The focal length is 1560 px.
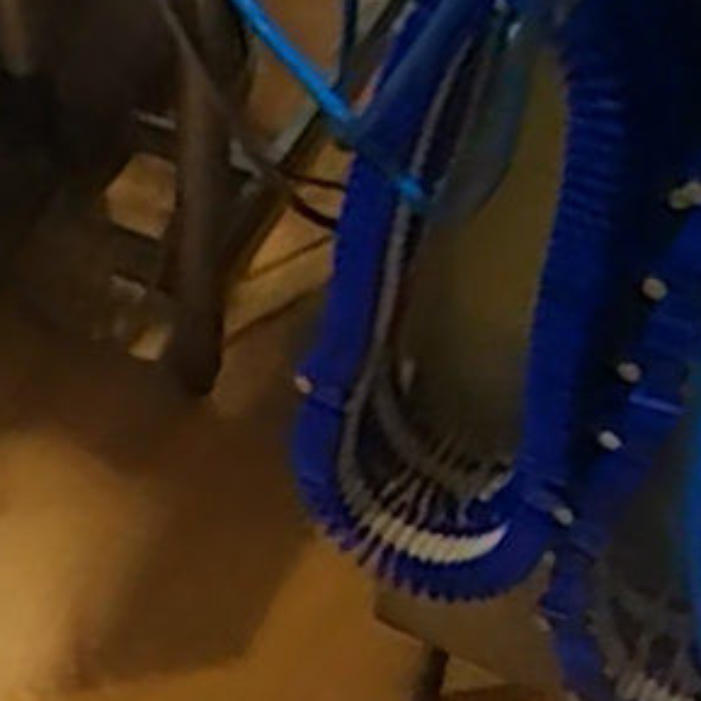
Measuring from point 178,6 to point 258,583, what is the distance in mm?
568

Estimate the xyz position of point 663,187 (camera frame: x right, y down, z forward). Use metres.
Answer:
(0.145, -0.075, 0.730)

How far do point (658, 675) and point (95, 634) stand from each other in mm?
648

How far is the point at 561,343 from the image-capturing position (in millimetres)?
818

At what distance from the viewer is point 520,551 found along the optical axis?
3.050 feet

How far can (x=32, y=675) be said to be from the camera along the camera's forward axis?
4.804 feet

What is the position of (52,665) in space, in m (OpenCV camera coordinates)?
(-0.285, 0.301, 1.475)

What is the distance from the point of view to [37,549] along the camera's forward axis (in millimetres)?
1547

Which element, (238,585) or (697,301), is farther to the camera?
(238,585)

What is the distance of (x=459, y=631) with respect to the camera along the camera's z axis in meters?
1.198

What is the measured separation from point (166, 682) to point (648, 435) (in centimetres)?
78.9

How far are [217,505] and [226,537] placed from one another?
39 mm

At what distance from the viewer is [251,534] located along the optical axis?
1.582m

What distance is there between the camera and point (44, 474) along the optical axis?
1.590m

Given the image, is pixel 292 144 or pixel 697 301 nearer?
pixel 697 301

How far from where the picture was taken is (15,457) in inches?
62.55

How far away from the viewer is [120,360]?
169.2cm

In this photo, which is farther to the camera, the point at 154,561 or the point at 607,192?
the point at 154,561

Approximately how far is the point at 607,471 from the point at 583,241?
151mm

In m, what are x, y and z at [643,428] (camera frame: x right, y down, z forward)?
(0.154, 0.041, 0.819)

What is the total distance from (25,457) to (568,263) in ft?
3.070
